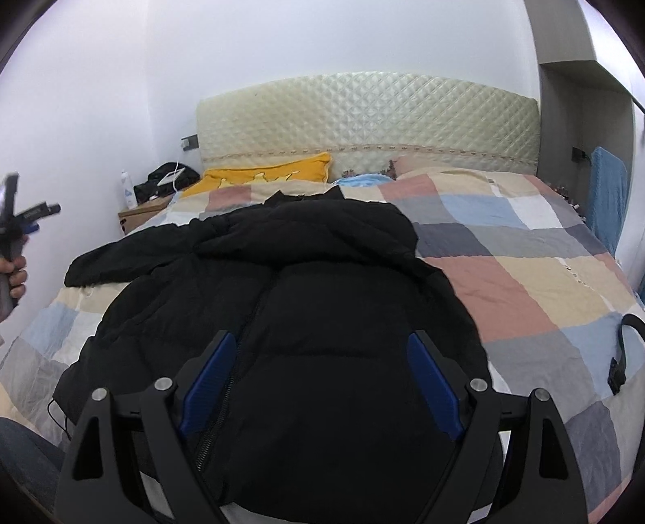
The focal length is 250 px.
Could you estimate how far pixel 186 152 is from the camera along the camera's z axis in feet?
4.213

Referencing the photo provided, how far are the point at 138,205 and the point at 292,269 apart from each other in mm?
1225

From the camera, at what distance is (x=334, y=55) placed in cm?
88.3

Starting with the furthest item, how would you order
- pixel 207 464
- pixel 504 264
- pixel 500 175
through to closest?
pixel 500 175 → pixel 504 264 → pixel 207 464

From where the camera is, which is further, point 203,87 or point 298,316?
point 203,87

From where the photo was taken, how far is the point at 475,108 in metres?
0.811

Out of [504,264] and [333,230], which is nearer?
[333,230]

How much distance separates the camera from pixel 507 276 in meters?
0.411

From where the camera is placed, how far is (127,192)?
100.5 centimetres

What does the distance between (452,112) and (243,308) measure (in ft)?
3.696

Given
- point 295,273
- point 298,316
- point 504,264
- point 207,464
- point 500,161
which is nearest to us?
point 207,464

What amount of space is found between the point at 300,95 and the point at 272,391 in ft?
3.765

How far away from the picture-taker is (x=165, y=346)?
0.837 feet

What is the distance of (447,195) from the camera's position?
2.354 feet

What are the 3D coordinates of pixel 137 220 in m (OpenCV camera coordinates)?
(-0.987, -0.227, 1.059)

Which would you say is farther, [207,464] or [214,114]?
[214,114]

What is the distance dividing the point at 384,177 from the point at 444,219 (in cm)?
40.6

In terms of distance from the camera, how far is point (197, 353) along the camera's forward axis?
24.9 cm

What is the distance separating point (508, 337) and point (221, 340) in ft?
1.242

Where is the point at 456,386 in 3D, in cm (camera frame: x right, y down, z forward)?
(4.6, 4.3, 6.9)

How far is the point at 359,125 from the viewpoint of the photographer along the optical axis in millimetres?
977

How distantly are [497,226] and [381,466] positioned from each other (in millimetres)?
694

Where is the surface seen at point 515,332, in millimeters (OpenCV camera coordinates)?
(298, 107, 289)
